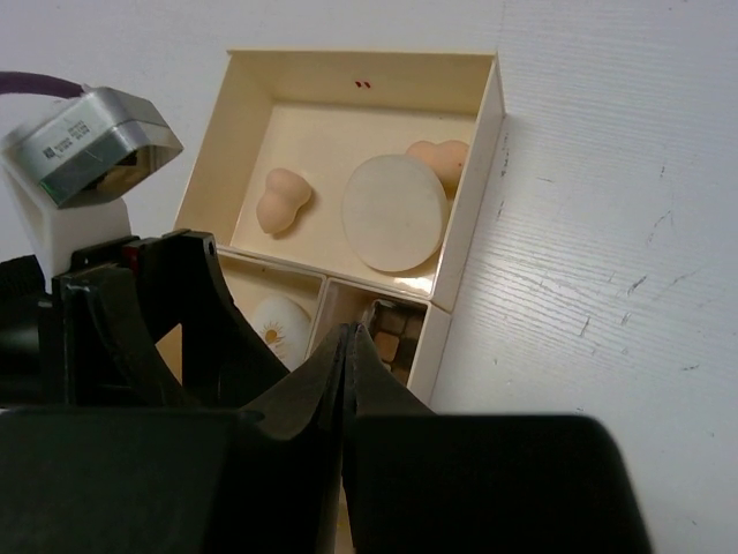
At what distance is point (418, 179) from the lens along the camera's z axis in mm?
319

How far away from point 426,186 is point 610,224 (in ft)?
0.427

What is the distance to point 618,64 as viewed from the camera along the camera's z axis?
0.327 meters

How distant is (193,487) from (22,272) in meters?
0.211

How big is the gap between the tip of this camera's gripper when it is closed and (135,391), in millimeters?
76

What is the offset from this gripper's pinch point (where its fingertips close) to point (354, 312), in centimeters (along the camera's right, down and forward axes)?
(-0.5, 0.5, 19.1)

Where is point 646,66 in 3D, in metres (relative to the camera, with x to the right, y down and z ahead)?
(0.198, -0.156, 0.320)

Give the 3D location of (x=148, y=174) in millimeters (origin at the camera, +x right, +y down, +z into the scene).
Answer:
(-89, -43, 179)

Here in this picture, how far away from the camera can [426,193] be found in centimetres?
31.7

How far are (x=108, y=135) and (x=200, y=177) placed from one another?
229mm

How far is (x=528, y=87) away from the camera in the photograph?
34.9cm

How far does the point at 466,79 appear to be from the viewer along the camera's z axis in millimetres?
316

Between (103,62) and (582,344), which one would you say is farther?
(103,62)

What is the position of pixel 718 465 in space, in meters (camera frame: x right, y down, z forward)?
(0.208, 0.108, 0.266)

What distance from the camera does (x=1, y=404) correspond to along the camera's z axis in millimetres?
181

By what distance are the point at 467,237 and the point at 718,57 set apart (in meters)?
0.207

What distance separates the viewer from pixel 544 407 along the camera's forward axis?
30.5 cm

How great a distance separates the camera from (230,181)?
15.85 inches

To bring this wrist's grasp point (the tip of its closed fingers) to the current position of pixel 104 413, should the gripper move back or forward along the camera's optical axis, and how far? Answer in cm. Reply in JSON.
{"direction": "back", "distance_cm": 11.6}

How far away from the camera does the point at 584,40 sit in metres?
0.339

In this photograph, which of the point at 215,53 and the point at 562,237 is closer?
the point at 562,237

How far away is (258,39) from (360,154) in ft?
0.622

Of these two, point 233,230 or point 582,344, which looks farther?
point 233,230

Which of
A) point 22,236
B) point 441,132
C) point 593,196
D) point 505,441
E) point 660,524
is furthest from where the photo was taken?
point 22,236

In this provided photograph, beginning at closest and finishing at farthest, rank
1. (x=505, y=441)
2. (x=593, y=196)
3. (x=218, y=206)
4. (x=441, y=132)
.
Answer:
(x=505, y=441)
(x=593, y=196)
(x=441, y=132)
(x=218, y=206)

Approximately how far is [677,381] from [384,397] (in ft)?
0.904

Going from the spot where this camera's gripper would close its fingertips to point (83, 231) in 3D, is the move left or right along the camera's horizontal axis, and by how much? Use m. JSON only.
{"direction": "left", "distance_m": 0.103}
